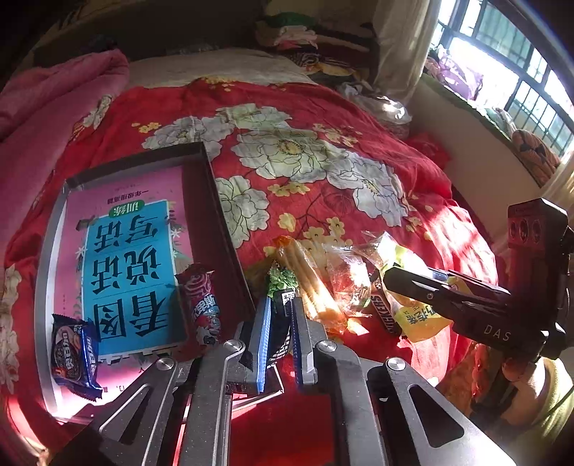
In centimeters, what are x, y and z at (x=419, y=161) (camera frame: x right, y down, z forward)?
(26.9, -16.6, 35.2)

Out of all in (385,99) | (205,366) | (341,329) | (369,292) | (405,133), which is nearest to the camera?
(205,366)

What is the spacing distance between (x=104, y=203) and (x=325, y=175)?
300 mm

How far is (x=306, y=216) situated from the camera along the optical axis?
24.9cm

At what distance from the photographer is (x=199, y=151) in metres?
0.27

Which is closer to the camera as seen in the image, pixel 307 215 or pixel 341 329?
pixel 341 329

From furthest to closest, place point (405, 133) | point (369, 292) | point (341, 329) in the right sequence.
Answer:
point (405, 133)
point (369, 292)
point (341, 329)

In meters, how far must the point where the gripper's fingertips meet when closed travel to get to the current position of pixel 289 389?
0.09

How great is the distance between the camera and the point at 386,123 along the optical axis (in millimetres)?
1111

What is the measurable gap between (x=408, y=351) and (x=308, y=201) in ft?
0.68

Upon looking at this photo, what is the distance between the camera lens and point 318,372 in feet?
0.24

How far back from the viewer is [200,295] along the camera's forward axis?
0.16 m

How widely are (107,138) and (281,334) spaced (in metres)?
0.45

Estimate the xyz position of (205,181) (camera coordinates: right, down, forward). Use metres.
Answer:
(-0.096, -0.081, 0.258)

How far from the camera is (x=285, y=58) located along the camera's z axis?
3.692 feet

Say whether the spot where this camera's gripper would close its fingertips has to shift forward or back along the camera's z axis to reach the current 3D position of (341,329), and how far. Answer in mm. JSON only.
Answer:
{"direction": "forward", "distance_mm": 48}

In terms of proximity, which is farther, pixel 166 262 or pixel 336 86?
pixel 336 86

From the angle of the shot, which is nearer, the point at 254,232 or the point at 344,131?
the point at 254,232

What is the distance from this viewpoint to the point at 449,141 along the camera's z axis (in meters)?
1.12

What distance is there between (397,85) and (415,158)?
145.5 cm

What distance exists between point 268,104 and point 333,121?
6.08 inches

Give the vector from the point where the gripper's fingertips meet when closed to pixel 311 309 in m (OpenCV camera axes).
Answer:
(0.024, 0.017, 0.042)

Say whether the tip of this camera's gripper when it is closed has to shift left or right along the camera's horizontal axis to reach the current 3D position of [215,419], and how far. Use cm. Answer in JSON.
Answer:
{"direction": "left", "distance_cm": 1.8}

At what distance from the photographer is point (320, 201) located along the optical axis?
0.26 metres

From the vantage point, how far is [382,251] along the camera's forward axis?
21.6 cm

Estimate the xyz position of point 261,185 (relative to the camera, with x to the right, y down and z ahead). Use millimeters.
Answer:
(-26, -76, 271)

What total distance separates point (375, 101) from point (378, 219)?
1.27 metres
